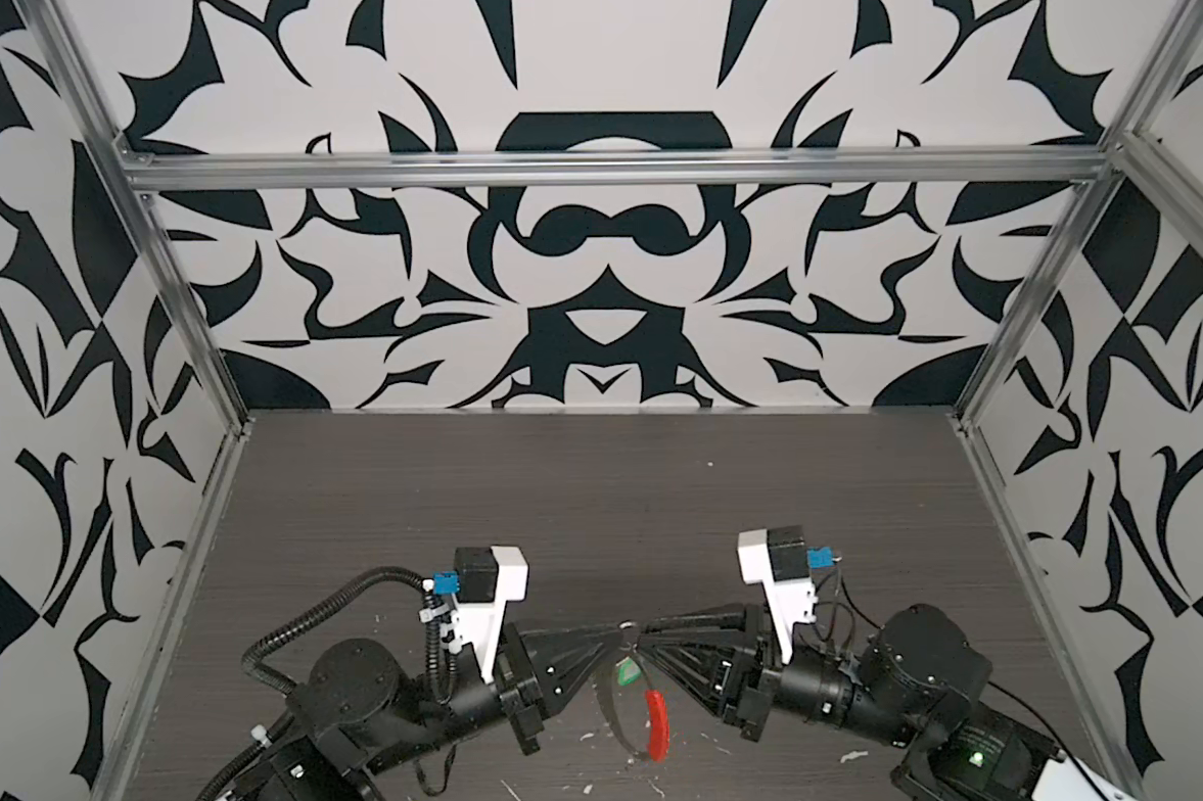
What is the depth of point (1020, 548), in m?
1.127
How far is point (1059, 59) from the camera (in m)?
0.877
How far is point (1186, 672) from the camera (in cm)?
75.3
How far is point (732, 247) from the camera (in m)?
1.063
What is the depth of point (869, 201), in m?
1.011
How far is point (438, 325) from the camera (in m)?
1.142
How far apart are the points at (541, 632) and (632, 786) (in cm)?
37.6
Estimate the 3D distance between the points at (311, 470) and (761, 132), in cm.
79.8
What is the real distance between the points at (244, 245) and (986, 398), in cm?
112.3
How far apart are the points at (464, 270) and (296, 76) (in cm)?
30.7
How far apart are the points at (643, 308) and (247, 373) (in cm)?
62.9
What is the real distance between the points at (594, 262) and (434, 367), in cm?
30.6
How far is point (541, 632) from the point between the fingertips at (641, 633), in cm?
8.0
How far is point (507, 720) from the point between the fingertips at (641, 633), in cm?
12.6
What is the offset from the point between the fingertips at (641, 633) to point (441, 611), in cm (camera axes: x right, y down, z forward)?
-14.3, -2.8, -7.0
